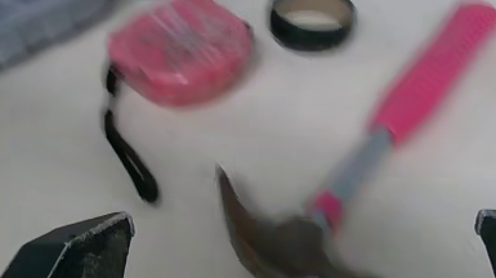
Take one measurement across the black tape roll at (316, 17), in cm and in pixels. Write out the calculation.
Actual span: about 4.3 cm
Endpoints: (269, 17), (354, 17)
Span in the image = 354 - 269 = 85 px
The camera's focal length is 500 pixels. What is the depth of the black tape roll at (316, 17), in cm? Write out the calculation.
Distance from the camera = focal length * actual span / span in the image = 500 * 4.3 / 85 = 25.3 cm
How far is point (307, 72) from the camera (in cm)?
23.7
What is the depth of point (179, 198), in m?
0.19
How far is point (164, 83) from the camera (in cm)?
21.7
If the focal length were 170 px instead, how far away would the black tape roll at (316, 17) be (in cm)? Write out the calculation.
Distance from the camera = focal length * actual span / span in the image = 170 * 4.3 / 85 = 8.6 cm
